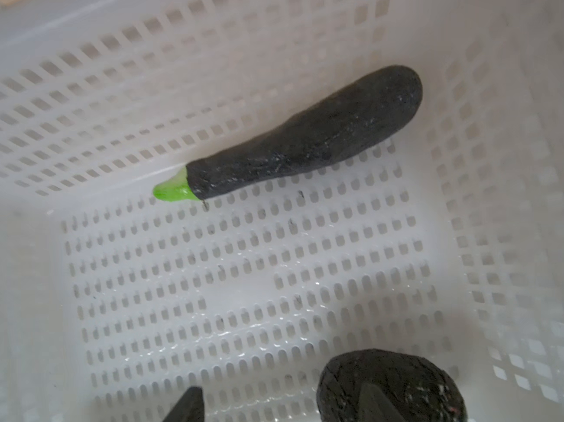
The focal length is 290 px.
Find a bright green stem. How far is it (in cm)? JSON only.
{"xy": [176, 188], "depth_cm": 18.1}
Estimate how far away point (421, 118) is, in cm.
18.7
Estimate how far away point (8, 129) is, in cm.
16.4
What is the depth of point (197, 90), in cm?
16.7
